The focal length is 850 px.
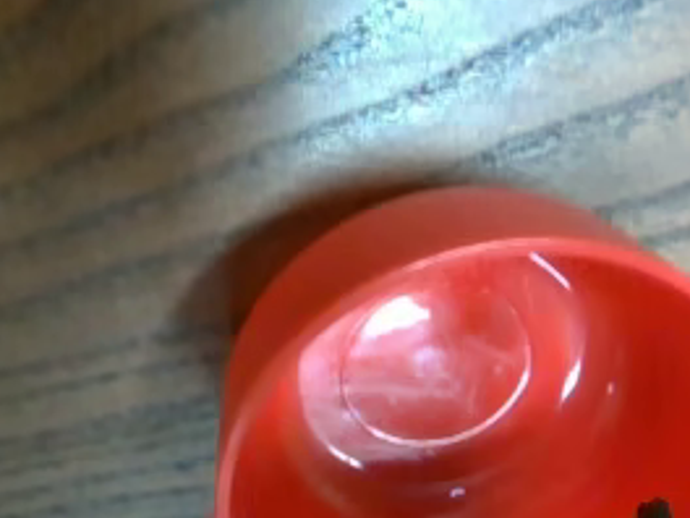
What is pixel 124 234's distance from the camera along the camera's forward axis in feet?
0.387

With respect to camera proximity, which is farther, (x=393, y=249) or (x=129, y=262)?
(x=129, y=262)

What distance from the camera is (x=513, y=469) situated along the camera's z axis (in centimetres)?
13.2

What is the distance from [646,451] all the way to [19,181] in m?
0.093

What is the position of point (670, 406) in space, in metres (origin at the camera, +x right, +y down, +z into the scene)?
(0.041, 0.019, 0.117)

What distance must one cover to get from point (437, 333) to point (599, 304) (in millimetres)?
22

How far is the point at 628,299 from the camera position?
0.386 ft

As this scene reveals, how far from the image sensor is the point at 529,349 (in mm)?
127

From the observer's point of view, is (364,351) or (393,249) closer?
(393,249)

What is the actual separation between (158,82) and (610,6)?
6.0cm

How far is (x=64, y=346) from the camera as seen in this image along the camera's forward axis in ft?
0.400

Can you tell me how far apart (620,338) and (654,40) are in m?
0.040

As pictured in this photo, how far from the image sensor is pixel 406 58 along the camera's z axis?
0.116m

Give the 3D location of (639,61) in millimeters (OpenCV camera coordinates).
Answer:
(39, -26, 120)

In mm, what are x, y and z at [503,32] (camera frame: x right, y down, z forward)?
(20, -30, 117)

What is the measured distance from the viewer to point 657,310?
0.373 feet

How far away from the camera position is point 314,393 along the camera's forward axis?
0.126m

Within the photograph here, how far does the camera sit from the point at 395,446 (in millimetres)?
131
